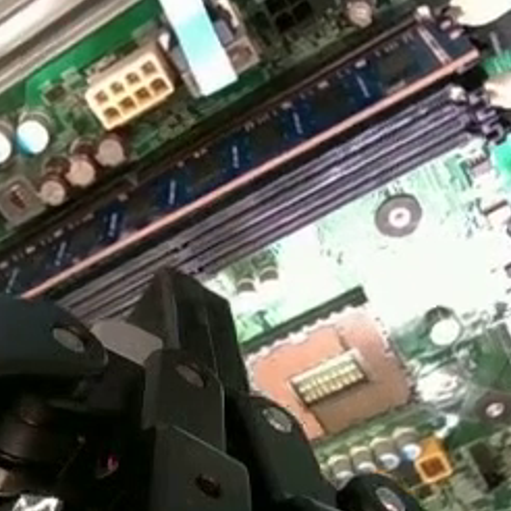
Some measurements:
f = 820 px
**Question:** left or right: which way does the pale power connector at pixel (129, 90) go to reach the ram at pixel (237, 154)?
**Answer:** right

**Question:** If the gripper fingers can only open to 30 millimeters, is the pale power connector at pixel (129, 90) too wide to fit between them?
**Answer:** no

